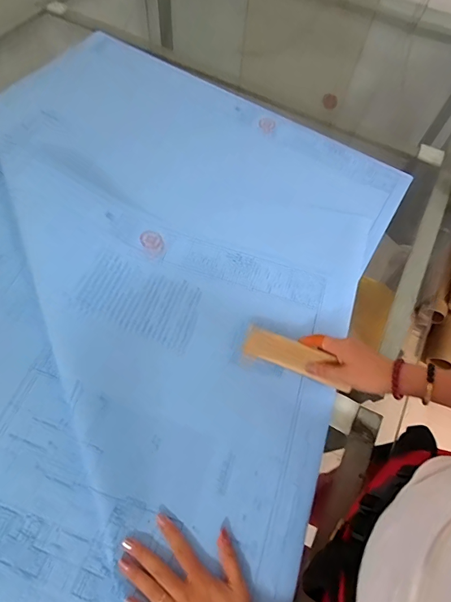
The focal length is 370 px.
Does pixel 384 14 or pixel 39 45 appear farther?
pixel 384 14

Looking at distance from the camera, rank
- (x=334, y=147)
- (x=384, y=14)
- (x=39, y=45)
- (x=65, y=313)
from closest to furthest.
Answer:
(x=65, y=313), (x=334, y=147), (x=39, y=45), (x=384, y=14)

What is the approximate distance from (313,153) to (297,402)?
0.584m

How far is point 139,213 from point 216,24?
1545 millimetres

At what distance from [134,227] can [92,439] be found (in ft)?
1.191

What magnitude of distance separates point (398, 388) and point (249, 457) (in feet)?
0.726

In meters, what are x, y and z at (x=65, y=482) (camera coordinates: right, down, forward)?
(-0.217, 0.247, 0.499)

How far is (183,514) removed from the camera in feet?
1.587

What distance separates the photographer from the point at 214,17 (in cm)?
170.3

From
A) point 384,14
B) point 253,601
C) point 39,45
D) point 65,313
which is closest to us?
point 253,601

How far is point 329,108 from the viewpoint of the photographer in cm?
178.8

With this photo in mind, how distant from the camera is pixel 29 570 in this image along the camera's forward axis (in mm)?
453

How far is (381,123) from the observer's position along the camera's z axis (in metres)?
1.691

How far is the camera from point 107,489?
47.8 centimetres

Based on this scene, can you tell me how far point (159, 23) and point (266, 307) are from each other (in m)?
1.665

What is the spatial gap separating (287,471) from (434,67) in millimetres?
1485

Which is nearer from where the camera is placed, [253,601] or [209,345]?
[253,601]

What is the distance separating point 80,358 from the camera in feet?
1.756

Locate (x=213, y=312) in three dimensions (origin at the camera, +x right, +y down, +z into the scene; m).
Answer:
(-0.020, 0.019, 0.618)

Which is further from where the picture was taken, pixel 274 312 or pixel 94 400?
pixel 274 312

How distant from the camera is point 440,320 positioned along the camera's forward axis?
4.009ft

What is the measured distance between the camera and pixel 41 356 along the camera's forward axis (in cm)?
57.3

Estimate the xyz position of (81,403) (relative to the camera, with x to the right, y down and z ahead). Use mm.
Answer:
(-200, 143, 511)
